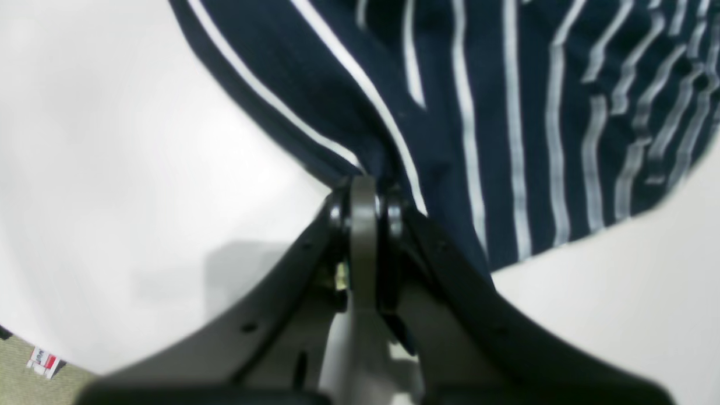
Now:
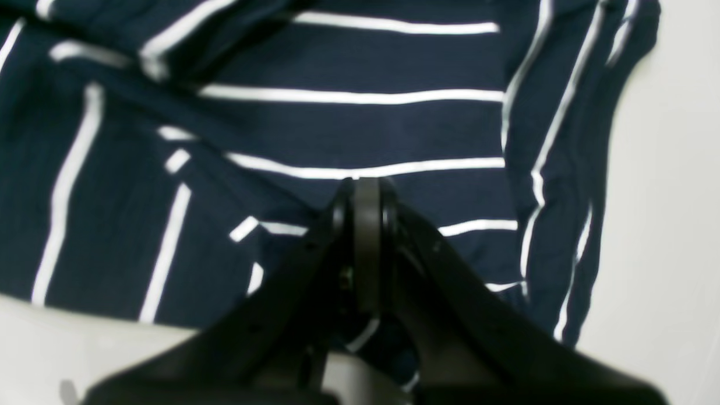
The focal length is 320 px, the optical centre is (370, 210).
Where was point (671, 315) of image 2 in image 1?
[708, 304]
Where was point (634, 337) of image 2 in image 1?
[684, 313]
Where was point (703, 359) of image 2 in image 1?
out of view
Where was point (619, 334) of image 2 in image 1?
[675, 308]
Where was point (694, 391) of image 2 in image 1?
[719, 381]
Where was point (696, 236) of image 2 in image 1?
out of view
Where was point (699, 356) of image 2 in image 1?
out of view
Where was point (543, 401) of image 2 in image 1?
on the gripper
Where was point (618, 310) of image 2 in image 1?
[676, 287]
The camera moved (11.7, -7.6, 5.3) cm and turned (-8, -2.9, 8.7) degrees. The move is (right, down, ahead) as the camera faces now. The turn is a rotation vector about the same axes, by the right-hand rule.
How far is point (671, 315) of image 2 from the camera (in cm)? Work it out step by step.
Match in image 1: (708, 304)
Lens distortion: small
Corrected for the turn = (708, 304) rotated by (8, 2.9, -8.7) degrees = (744, 207)
Disparity in y = 207 − 315 = -108 px
Pixels from centre = 207 − 210 = -3 px
Depth = (focal length × move down − pixels from centre × move ahead) / disparity = (320 × (-7.6) − (-3) × 5.3) / (-108) = (-2432 − (-15.9)) / (-108) = -2416.1 / (-108) = 22.4 cm
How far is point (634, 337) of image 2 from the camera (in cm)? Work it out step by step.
Match in image 1: (684, 313)
Lens distortion: small
Corrected for the turn = (684, 313) rotated by (8, 2.9, -8.7) degrees = (718, 219)
Disparity in y = 219 − 337 = -118 px
Pixels from centre = 219 − 210 = 9 px
Depth = (focal length × move down − pixels from centre × move ahead) / disparity = (320 × (-7.6) − 9 × 5.3) / (-118) = (-2432 − 47.7) / (-118) = -2479.7 / (-118) = 21.0 cm
